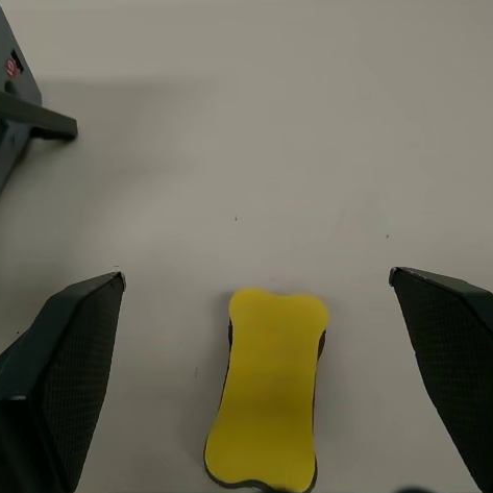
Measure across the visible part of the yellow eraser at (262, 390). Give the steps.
Real size ≈ 3.3 cm
Edges: (223, 386), (314, 396)
Size in pixels = √((314 − 223)² + (396 − 386)²) = 92 px
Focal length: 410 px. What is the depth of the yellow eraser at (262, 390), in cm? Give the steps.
Distance from the camera = focal length × real size ÷ size in pixels = 410 × 3.3 ÷ 92 = 14.7 cm
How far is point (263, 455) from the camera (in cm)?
13.6
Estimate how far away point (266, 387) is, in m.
0.148
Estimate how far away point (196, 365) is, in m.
0.165
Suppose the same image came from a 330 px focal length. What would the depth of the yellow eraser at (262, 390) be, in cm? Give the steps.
Distance from the camera = focal length × real size ÷ size in pixels = 330 × 3.3 ÷ 92 = 11.8 cm
